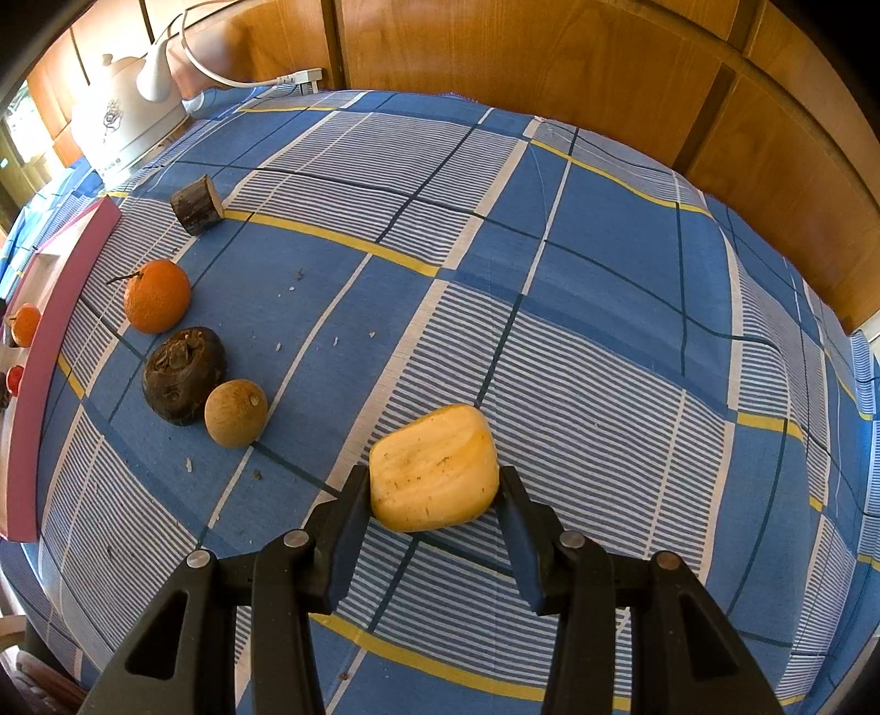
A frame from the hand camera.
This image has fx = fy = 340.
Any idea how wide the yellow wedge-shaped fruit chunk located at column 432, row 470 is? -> 41 mm
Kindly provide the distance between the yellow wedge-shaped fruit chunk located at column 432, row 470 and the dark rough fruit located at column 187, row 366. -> 109 mm
